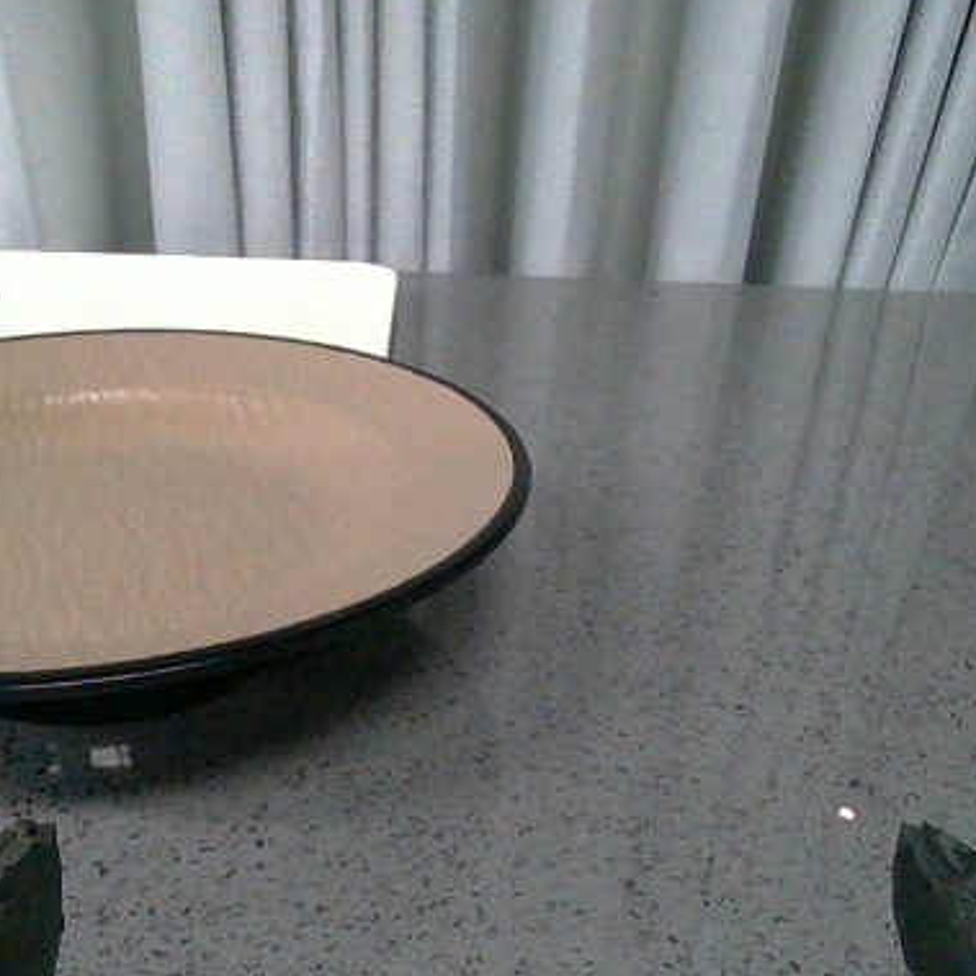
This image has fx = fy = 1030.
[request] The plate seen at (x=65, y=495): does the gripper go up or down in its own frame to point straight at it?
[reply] down
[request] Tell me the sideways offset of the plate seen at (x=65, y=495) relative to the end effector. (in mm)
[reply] left 101 millimeters
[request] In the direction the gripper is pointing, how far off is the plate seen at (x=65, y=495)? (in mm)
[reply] 209 millimeters
